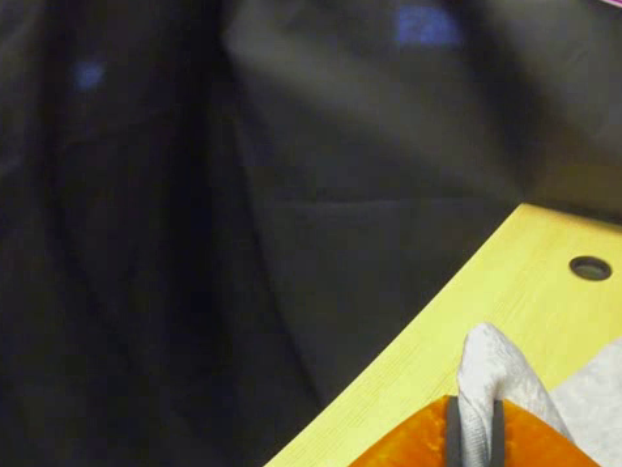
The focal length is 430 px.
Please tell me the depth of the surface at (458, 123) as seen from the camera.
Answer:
50.0 cm
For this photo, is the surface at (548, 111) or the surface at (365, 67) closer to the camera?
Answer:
the surface at (548, 111)
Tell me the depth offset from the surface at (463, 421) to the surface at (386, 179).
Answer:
45.2 cm
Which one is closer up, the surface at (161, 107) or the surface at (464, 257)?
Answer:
the surface at (161, 107)
